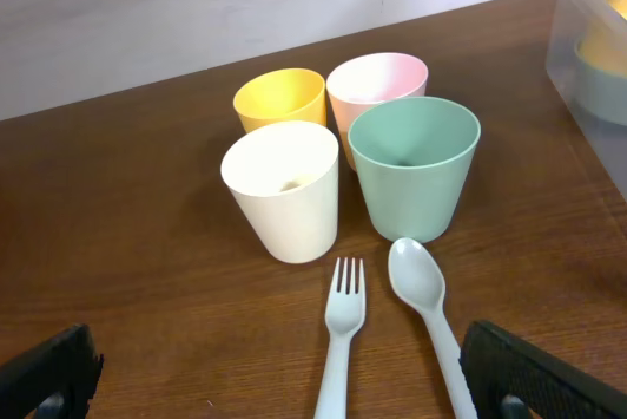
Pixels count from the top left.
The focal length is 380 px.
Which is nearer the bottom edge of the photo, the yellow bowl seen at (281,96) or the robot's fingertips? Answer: the robot's fingertips
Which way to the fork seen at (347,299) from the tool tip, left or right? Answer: right
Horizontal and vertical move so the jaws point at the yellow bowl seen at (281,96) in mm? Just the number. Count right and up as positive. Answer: (-4, 10)
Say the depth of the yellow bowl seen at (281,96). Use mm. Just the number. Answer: 346
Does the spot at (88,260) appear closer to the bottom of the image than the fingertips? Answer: no
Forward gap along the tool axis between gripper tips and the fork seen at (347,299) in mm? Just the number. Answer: 131
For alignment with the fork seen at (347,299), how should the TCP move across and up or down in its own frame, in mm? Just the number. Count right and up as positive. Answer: (42, -94)
